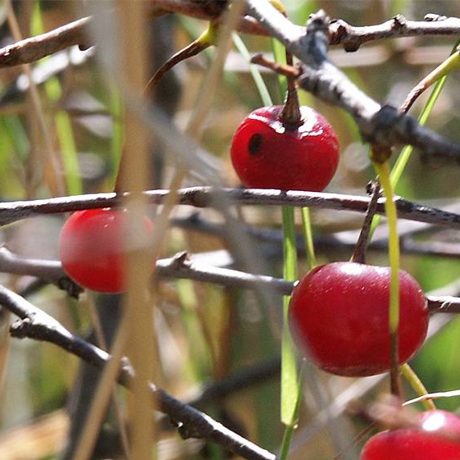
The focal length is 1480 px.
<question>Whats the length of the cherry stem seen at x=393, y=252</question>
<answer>About 1.0 inches</answer>
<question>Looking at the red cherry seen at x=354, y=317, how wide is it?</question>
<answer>About 0.6 inches</answer>
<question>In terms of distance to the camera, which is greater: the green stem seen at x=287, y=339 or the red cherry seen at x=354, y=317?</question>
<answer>The green stem</answer>
